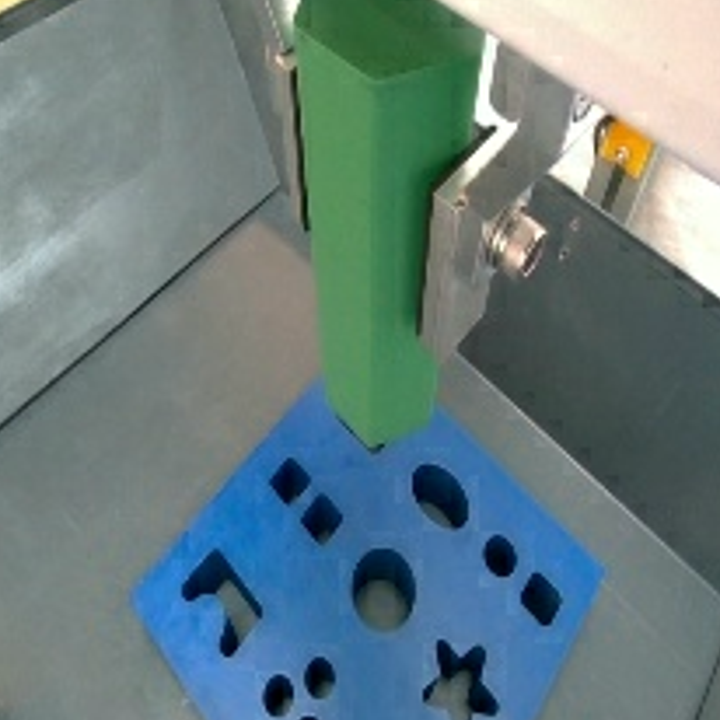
[INFO] the point at x=152, y=452 camera distance (metres): 0.46
[INFO] the point at x=368, y=8 camera distance (metres): 0.11
[INFO] the point at x=410, y=669 camera distance (metres): 0.34
[INFO] the point at x=235, y=270 camera distance (metres): 0.55
[INFO] the point at x=19, y=585 camera distance (metres): 0.41
[INFO] the point at x=124, y=372 camera distance (metres): 0.50
